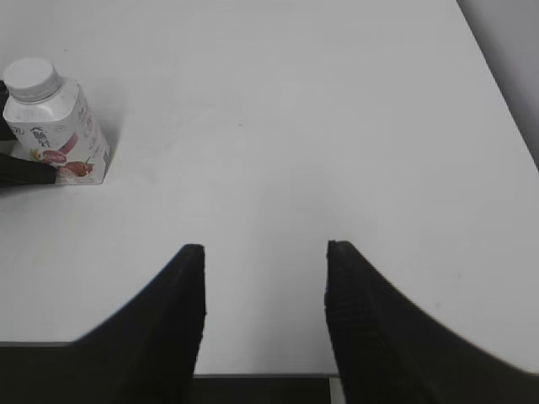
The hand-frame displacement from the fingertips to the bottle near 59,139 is 17.5 cm to the left, 3.8 cm down and 24.8 cm forward.
